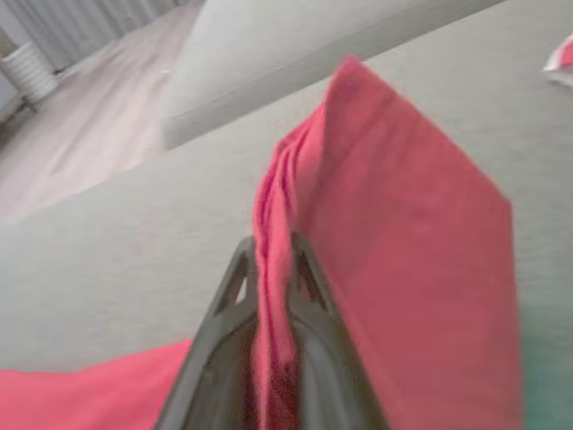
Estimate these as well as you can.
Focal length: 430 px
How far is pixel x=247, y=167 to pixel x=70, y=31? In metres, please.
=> 4.13 m.
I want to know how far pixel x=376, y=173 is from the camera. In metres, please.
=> 0.12 m.
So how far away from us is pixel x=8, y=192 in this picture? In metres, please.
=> 1.88 m.
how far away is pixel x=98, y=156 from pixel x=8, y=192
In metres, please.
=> 0.57 m.
